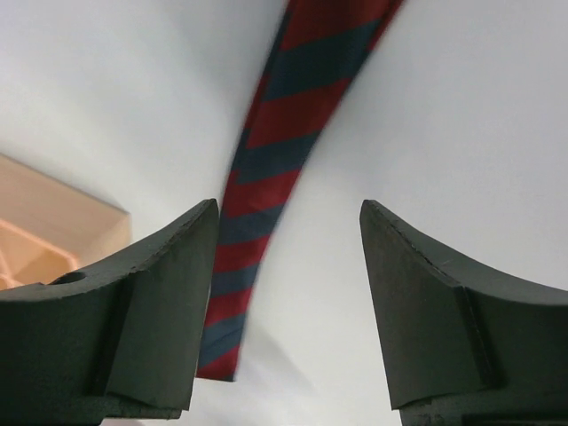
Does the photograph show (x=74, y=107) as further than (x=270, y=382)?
No

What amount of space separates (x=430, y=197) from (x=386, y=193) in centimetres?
2.3

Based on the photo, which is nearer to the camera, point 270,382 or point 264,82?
point 264,82

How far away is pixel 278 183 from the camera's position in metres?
0.203

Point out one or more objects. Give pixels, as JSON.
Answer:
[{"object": "tie", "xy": [284, 151]}]

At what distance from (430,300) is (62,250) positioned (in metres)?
0.237

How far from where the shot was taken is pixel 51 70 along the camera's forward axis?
0.233m

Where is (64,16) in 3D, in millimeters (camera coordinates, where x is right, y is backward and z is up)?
(-137, -214, 114)

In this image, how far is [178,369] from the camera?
106 millimetres

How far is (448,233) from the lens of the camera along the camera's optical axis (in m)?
0.193

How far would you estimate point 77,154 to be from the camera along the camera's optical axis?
0.258 metres

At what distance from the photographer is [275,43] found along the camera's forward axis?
17.5 centimetres

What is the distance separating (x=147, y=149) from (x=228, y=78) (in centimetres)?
7.9

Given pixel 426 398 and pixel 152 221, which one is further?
pixel 152 221

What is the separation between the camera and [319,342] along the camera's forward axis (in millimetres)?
258

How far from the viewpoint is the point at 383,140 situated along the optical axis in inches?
7.24

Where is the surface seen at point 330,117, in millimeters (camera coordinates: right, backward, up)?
(21, -184, 46)

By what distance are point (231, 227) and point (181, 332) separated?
0.117 meters
